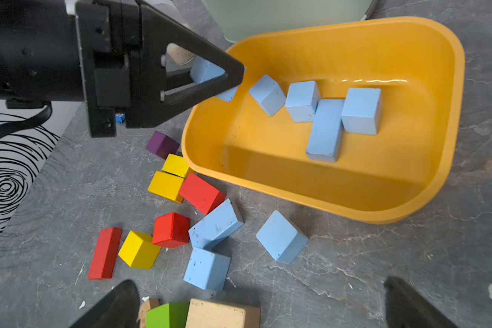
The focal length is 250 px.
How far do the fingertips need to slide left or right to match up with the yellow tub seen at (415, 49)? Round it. 13 centimeters to the right
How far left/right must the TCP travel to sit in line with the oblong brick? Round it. 6 centimeters to the right
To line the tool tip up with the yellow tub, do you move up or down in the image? Up
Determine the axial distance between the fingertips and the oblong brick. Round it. 17 centimeters
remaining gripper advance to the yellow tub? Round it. 17 centimeters
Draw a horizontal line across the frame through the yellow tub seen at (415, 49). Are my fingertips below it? Yes
